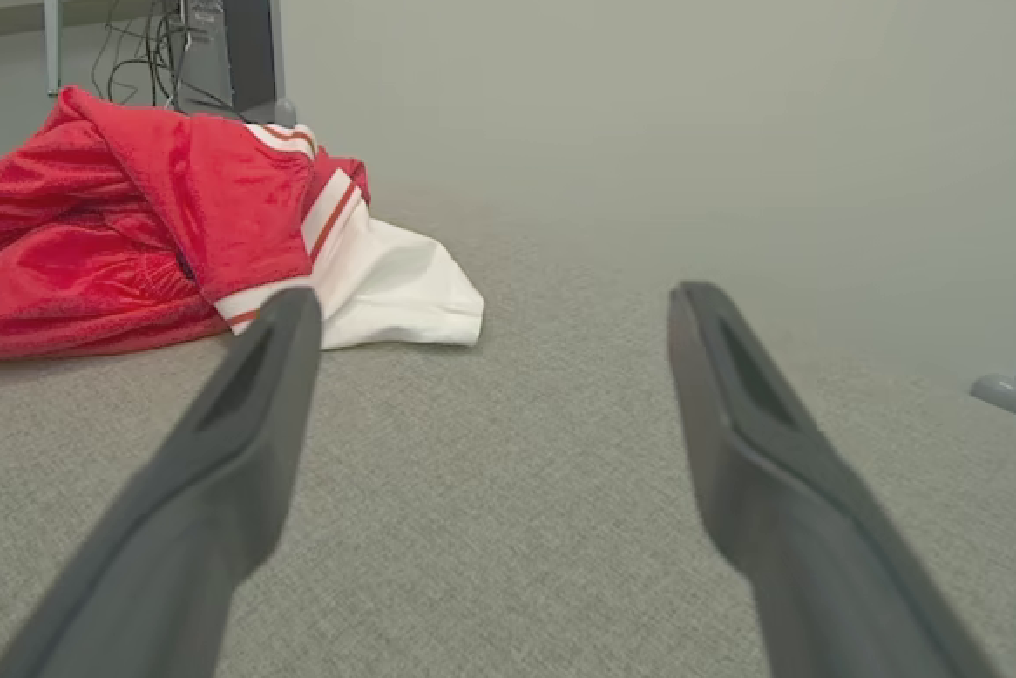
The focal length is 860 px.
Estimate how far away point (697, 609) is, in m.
0.262
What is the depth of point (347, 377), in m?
0.372
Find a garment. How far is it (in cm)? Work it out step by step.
Pixel: (122, 241)
Edge pixels: (136, 108), (144, 347)
Apparent size = √((144 − 136)² + (347 − 108)²) = 239 px
True size ≈ 11.4 cm
Depth = focal length × true size / apparent size = 860 × 11.4 / 239 = 41.0 cm
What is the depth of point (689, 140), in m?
0.778
